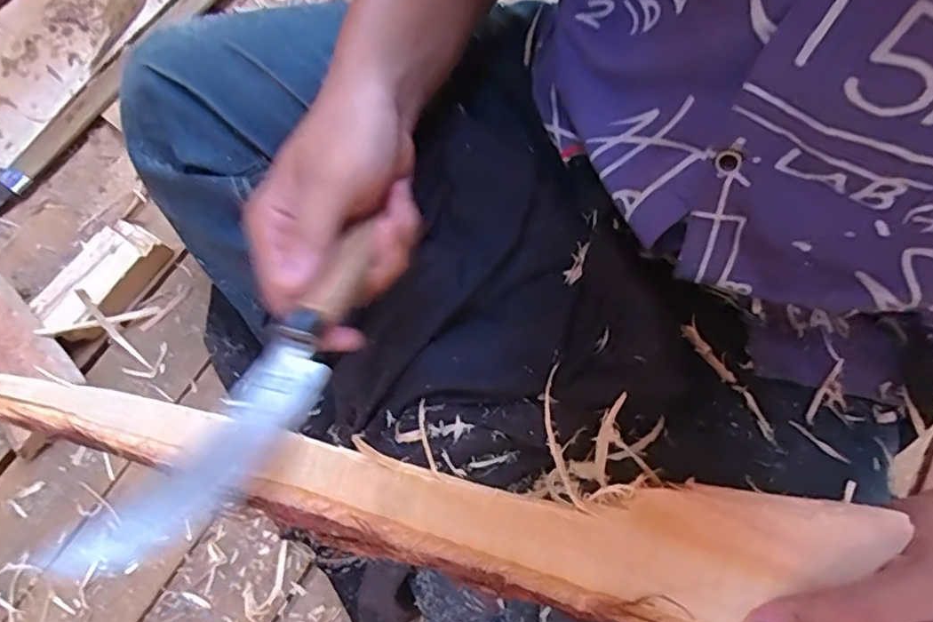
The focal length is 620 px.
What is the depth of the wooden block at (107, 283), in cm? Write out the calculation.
Edge pixels: (148, 231), (50, 336)
Actual span ≈ 12.8 cm
Apparent span = √((148 - 50)² + (336 - 231)²) = 144 px
Distance = focal length · actual span / apparent span = 620 · 12.8 / 144 = 55.1 cm
